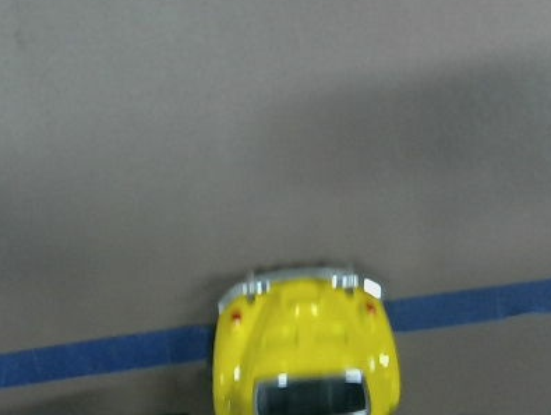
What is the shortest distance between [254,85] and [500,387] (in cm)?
10.9

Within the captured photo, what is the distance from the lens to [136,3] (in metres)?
0.158

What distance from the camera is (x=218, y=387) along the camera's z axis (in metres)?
0.159

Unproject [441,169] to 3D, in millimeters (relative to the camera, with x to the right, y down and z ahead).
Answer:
(44, -10, 170)

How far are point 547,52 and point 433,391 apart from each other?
9.7 cm

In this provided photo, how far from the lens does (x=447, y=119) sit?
16.8cm

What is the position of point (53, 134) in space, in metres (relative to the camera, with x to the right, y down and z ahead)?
(-0.056, -0.018, 0.163)

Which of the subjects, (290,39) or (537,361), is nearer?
(290,39)

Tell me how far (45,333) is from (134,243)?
35mm

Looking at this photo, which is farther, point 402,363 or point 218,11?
point 402,363

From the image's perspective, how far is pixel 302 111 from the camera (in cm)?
16.5

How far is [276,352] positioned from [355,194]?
0.151 feet

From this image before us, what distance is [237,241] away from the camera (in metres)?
0.172

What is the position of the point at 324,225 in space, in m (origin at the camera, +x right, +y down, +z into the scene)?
(0.013, 0.005, 0.172)

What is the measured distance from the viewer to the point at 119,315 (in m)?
0.174

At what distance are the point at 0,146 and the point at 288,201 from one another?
74 millimetres

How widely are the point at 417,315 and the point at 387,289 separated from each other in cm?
1.1

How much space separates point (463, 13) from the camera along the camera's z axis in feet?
0.533

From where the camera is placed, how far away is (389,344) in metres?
0.163

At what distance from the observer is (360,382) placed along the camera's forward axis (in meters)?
0.155
